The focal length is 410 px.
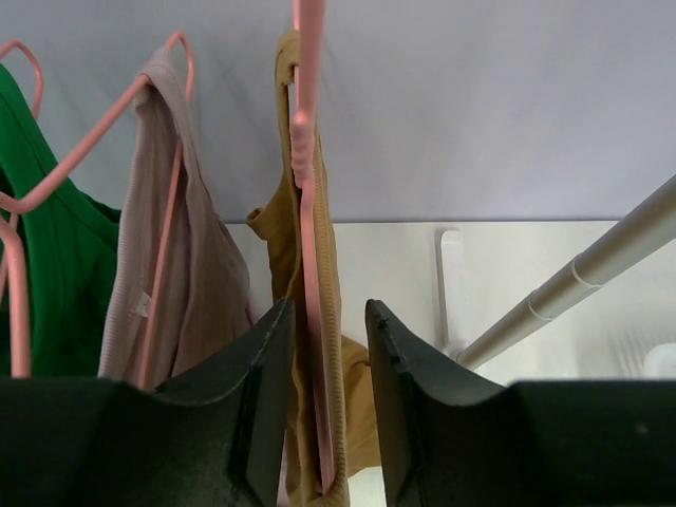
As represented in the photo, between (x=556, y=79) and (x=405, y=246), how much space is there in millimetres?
280

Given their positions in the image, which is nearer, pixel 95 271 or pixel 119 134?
pixel 95 271

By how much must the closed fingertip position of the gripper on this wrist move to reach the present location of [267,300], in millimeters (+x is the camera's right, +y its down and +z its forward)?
(-93, 38, 398)

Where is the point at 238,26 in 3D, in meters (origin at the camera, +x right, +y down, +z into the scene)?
(-0.078, -0.177, 0.314)

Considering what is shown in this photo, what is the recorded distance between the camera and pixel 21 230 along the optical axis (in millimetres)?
250

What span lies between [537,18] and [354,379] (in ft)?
1.278

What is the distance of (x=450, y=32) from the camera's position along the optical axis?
32.2 cm

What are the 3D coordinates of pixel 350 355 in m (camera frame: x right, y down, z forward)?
(0.013, 0.118, 0.497)

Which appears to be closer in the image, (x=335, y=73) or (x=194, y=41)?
(x=194, y=41)

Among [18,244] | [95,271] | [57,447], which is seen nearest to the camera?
[57,447]

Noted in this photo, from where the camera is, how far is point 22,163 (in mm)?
245

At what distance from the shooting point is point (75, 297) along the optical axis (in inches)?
11.24

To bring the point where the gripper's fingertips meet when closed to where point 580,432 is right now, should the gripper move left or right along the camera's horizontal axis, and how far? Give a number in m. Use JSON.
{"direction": "right", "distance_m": 0.021}

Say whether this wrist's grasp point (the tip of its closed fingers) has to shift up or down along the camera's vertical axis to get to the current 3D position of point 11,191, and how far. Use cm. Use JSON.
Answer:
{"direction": "up", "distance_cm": 6.0}

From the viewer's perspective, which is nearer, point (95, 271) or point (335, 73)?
point (95, 271)

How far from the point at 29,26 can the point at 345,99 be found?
0.255m

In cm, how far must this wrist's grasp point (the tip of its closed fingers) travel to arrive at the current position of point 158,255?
14.1

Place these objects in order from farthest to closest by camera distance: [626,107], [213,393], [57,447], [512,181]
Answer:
[512,181]
[626,107]
[213,393]
[57,447]

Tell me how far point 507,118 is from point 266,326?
1.267 ft

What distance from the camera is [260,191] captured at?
0.526m

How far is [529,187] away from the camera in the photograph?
0.526 meters

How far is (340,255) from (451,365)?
48.9 centimetres

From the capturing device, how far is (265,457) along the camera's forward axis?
0.083 meters

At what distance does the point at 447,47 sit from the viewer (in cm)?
33.4

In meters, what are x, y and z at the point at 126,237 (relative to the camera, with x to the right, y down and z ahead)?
(-0.109, -0.010, 0.209)

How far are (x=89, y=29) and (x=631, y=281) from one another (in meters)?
0.683

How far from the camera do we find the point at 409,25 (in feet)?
1.038
